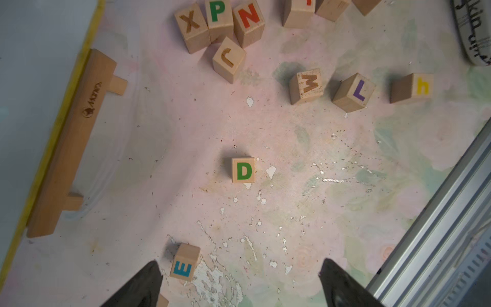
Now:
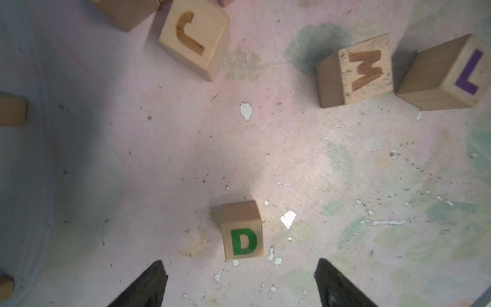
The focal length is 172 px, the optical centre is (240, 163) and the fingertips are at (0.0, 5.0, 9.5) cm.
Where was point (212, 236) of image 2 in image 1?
[222, 178]
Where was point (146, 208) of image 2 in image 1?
[183, 155]
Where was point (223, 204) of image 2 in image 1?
[231, 156]
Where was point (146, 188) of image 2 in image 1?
[185, 141]
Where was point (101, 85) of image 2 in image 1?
[171, 79]
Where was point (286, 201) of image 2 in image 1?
[270, 159]
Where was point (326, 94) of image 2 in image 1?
[293, 96]
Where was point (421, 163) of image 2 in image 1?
[349, 143]
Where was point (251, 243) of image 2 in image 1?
[248, 173]
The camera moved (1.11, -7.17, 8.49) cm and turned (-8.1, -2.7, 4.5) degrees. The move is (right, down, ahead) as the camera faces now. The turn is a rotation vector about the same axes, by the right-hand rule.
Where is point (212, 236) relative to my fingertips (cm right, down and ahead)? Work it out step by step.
Match in image 1: (222, 178)
Lens distortion: small
With the camera's turn undone = (222, 178) rotated by (8.1, 2.7, -4.5) degrees = (230, 155)
Shift in y = 155 − 236 = -81 px
Pixels from centre = 155 − 163 = -8 px
Depth = (focal length × move down − pixels from centre × move ahead) / shift = (172 × (-7.17) − (-8) × 8.49) / (-81) = (-1233.24 − (-67.92)) / (-81) = -1165.32 / (-81) = 14.4 cm
Right of the camera ≈ -2.3 cm
Down from the camera ≈ 5.6 cm
From the fingertips = (right, down, depth) − fingertips = (-2.3, 5.6, 14.4) − (0.0, 5.0, 9.5) = (-2.3, 0.6, 4.9) cm
Between the fingers? no
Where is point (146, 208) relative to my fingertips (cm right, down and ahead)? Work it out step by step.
Match in image 1: (183, 155)
Lens distortion: small
With the camera's turn undone = (183, 155) rotated by (8.1, 2.7, -4.5) degrees = (190, 135)
Shift in y = 135 − 208 = -73 px
Pixels from centre = 135 − 163 = -28 px
Depth = (focal length × move down − pixels from centre × move ahead) / shift = (172 × (-7.17) − (-28) × 8.49) / (-73) = (-1233.24 − (-237.72)) / (-73) = -995.52 / (-73) = 13.6 cm
Right of the camera ≈ -7.4 cm
Down from the camera ≈ 3.3 cm
From the fingertips = (right, down, depth) − fingertips = (-7.4, 3.3, 13.6) − (0.0, 5.0, 9.5) = (-7.4, -1.7, 4.1) cm
Between the fingers? no
